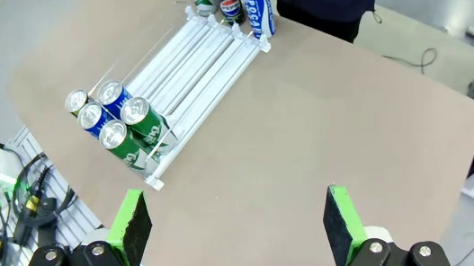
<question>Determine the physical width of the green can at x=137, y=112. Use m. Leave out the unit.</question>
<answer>0.048</answer>
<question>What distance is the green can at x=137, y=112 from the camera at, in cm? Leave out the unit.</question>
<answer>50.2</answer>
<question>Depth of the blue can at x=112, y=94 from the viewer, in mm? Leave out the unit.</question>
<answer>535</answer>
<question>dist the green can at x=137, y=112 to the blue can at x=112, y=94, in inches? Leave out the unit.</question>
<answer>2.8</answer>
